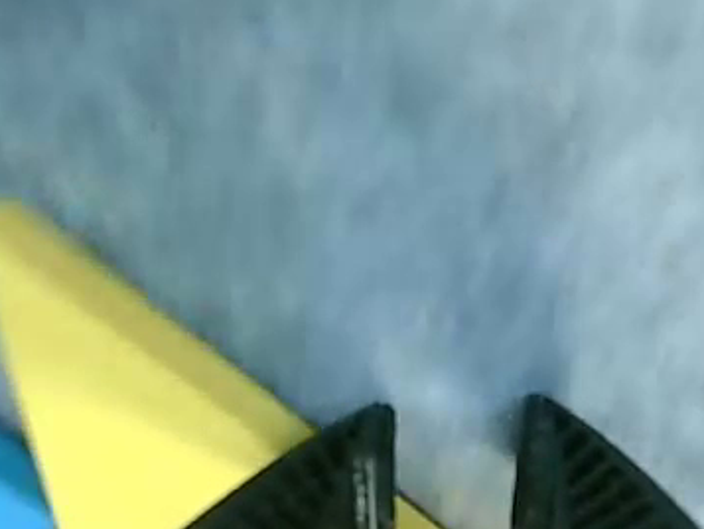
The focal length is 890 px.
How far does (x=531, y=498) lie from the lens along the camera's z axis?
106mm

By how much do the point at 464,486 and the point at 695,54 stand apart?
0.067 m

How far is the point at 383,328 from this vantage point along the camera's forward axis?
111mm

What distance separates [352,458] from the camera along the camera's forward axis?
10.7 centimetres

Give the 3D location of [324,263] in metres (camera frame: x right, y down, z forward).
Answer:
(-0.003, 0.000, 0.108)

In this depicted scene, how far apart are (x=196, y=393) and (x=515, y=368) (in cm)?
4.0

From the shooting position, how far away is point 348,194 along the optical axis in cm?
10.2

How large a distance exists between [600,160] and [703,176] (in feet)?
0.037

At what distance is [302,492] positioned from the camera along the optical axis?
0.102 meters

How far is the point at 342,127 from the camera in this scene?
0.321ft

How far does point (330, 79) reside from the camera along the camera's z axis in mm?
95

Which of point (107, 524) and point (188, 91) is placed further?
point (107, 524)

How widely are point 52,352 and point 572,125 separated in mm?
67

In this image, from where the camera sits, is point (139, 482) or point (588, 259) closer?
point (588, 259)

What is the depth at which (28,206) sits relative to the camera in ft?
0.363

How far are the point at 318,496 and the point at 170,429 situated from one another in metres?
0.024

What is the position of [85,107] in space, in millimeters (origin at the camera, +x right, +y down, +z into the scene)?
(-29, -17, 102)

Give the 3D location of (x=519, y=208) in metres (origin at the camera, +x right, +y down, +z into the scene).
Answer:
(0.019, -0.006, 0.099)

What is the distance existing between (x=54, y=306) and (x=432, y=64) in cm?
5.2

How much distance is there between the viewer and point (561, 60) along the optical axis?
89mm

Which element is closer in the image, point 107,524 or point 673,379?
point 673,379
